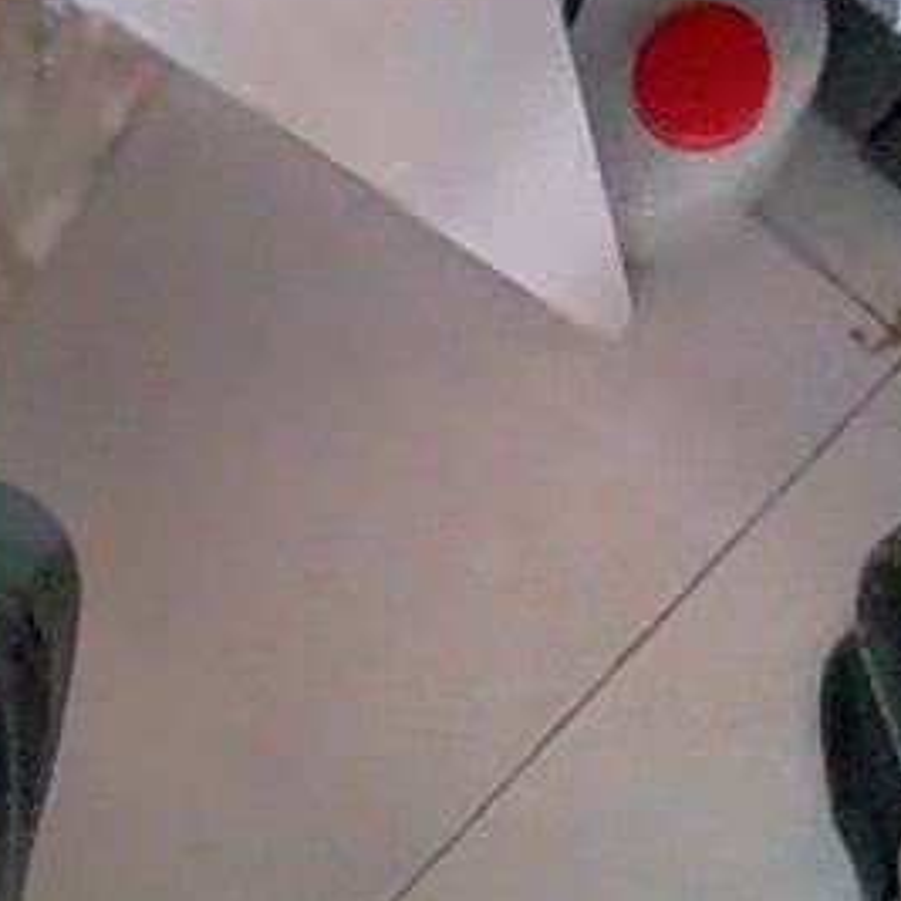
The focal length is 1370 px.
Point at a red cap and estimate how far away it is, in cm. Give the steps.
Pixel: (703, 72)
Opposite edges: (701, 1), (701, 150)
Size in the image = 150 - 1 = 149 px
True size ≈ 4.2 cm
Distance from the camera = focal length × true size / size in the image = 1370 × 4.2 / 149 = 38.6 cm
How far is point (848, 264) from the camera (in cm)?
62.6
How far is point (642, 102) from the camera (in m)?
0.40
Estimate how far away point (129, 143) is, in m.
0.70
